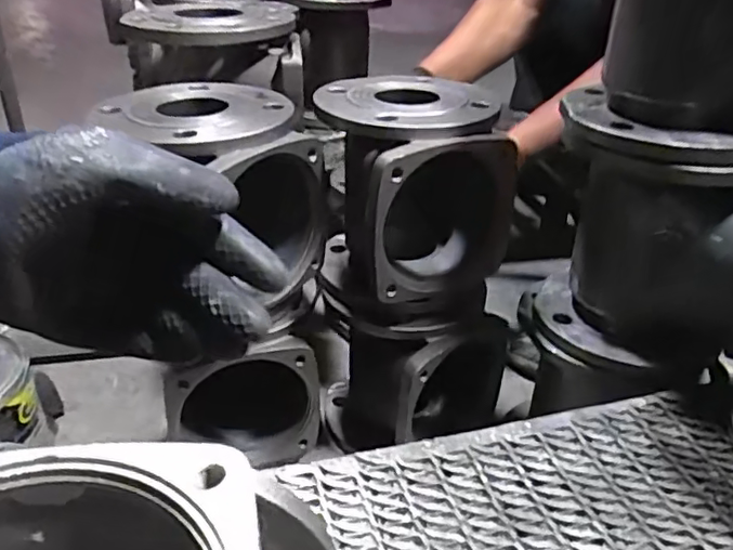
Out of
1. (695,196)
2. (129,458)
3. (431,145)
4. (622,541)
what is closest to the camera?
(129,458)

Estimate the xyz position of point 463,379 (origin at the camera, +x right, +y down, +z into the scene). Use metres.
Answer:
(0.114, 0.122, 0.749)

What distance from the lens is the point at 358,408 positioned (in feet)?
2.630

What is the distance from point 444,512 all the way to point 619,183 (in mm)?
284

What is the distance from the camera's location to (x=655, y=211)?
501 millimetres

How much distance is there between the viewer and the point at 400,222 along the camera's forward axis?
652mm

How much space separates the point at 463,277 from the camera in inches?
25.25

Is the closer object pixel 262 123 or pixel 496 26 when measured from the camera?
pixel 262 123

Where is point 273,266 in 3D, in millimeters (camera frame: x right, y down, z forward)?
(-46, -4, 315)

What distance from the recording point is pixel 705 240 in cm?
49.7

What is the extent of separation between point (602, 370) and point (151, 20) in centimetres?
57.9

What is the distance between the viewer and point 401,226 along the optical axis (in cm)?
66.0

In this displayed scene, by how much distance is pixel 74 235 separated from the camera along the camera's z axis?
0.872ft

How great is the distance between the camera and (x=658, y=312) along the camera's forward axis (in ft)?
1.795

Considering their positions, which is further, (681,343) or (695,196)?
(681,343)

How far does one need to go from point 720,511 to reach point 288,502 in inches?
12.98

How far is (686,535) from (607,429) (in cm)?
9.7

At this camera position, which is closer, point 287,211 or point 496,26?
point 287,211

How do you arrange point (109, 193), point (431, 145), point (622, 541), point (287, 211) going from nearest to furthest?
1. point (109, 193)
2. point (622, 541)
3. point (431, 145)
4. point (287, 211)

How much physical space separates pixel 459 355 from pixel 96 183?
54.2 centimetres

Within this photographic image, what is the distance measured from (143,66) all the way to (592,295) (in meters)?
0.943

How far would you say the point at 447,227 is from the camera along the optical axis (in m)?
0.659

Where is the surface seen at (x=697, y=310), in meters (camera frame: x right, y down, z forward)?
(0.269, 0.029, 0.521)
